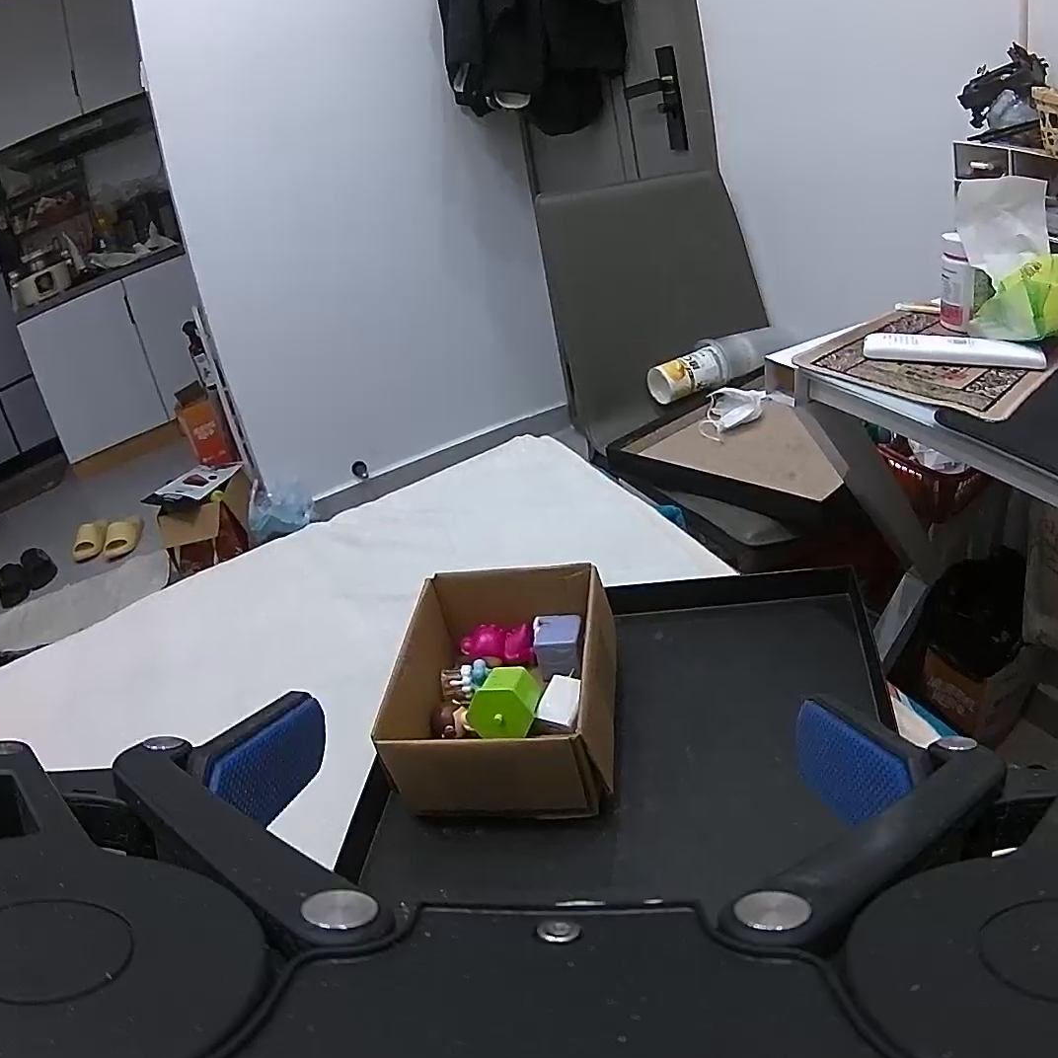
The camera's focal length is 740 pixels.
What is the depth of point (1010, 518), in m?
0.92
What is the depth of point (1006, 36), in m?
0.60
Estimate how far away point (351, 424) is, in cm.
186.9
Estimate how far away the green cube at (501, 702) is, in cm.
56.7
